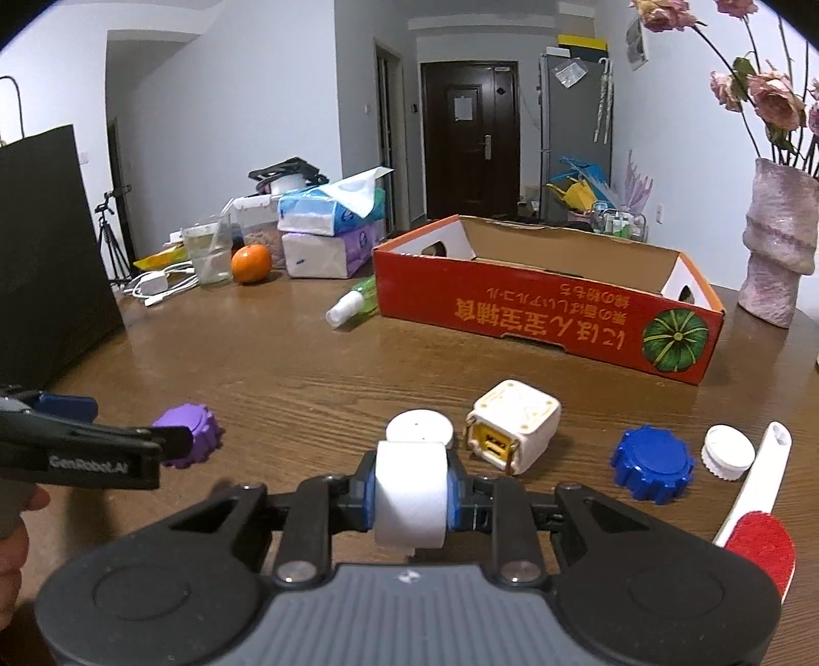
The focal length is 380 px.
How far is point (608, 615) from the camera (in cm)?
4.2
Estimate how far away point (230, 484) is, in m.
0.206
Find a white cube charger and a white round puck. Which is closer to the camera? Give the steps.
White cube charger: at (513, 432), depth ≈ 19.2 cm
White round puck: at (420, 428), depth ≈ 23.2 cm
Comparison: 19.2 < 23.2
Closer: white cube charger
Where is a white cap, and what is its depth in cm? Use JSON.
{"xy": [728, 453], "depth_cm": 17.9}
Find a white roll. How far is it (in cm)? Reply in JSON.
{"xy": [409, 494], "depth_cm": 11.0}
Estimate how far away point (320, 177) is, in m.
0.557
